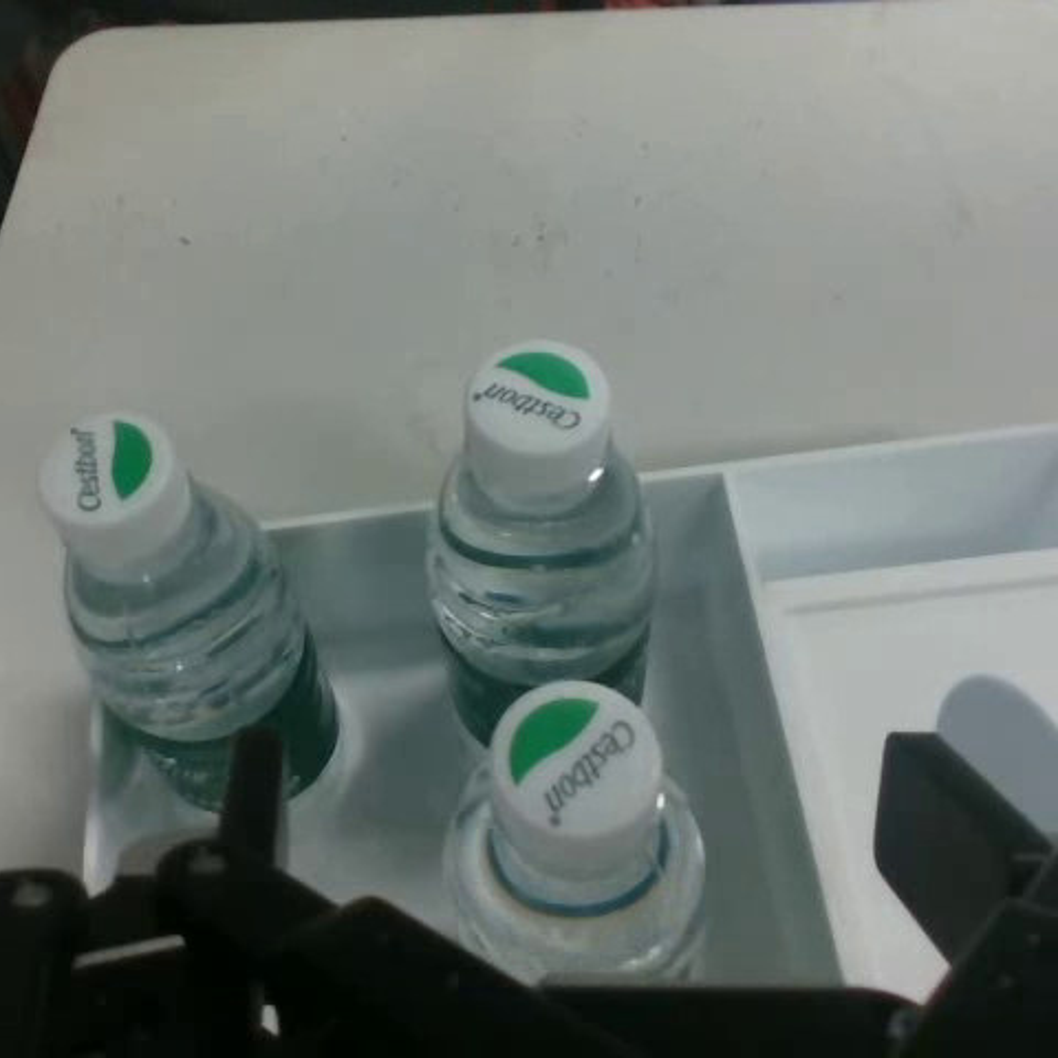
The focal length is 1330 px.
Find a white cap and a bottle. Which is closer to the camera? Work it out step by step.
White cap: at (115, 486), depth ≈ 29.3 cm
Bottle: at (576, 854), depth ≈ 24.6 cm
Compare the depths: 24.6 < 29.3
Answer: bottle
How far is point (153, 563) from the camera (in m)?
0.308
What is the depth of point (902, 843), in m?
0.167
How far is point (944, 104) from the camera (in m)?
0.567
